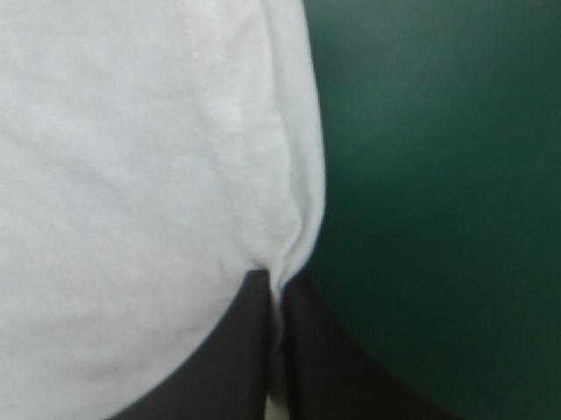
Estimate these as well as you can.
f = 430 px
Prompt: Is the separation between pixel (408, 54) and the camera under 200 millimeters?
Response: Yes.

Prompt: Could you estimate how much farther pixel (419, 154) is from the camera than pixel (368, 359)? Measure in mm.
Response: 27 millimeters.

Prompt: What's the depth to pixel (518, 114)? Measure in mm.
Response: 100 millimeters.

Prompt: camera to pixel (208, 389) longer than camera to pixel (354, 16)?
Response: No.

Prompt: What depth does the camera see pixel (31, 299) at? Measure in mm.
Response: 114 millimeters.

